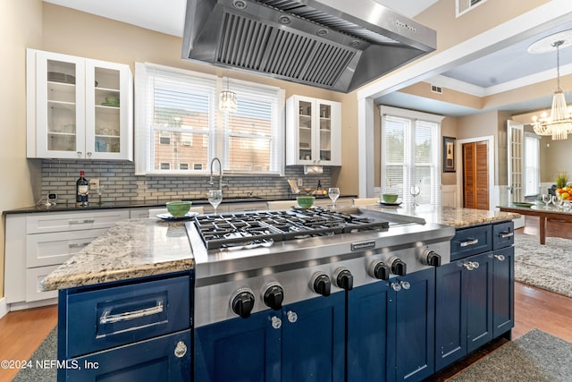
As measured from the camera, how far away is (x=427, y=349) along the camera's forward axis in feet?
4.66

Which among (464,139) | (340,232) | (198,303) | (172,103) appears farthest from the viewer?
(464,139)

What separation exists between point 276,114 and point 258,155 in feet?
2.37

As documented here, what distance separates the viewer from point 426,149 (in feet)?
18.8

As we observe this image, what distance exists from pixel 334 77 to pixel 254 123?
235cm

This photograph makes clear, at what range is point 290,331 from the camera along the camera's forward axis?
3.30 ft

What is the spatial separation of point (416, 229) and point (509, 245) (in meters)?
1.09

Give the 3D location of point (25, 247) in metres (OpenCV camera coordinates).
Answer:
(-2.36, 0.51, 2.34)

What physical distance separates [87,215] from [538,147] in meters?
11.6

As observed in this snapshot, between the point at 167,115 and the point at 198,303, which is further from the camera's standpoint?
the point at 167,115

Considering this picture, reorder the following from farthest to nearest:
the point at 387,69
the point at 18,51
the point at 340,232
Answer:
1. the point at 18,51
2. the point at 387,69
3. the point at 340,232

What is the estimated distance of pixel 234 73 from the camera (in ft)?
12.8

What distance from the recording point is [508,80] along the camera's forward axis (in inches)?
201

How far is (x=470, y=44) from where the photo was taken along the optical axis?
270cm

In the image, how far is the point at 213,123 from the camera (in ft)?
12.3

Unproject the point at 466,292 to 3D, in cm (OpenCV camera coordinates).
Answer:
(111, 62, 160)

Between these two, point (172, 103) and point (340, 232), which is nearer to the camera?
point (340, 232)

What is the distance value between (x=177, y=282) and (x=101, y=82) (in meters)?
3.14

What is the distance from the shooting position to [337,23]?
53.4 inches

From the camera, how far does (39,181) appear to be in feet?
9.53

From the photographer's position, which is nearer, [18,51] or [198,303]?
[198,303]

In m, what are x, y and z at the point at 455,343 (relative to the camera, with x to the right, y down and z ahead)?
(1.02, 0.92, 1.55)

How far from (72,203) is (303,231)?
315 centimetres
